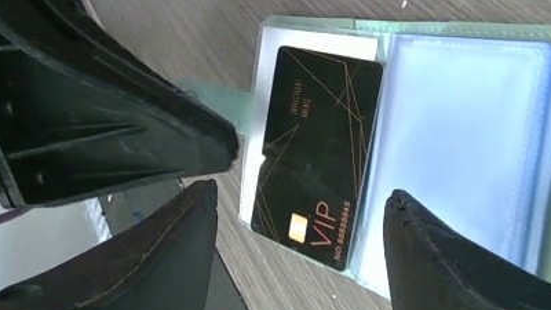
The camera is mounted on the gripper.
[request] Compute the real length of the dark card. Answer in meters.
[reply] Around 0.084 metres, longest side.
